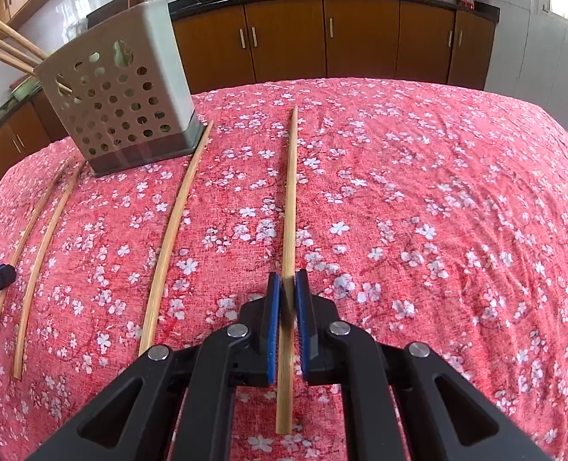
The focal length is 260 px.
depth of the spot at <166, 219>
Roughly is fine. Answer: approximately 16 centimeters
I'd like the distance from the camera to the spot at <418, 136>. Roughly is fine. Answer: approximately 19 centimeters
What's the camera depth reading for the tablecloth seen at <455, 216>? Roughly is fine. Answer: approximately 14 centimeters
What's the front-to-back distance from the spot at <214, 264> to the spot at <405, 94>, relative to the camera? Roughly is fine. Answer: approximately 11 centimeters
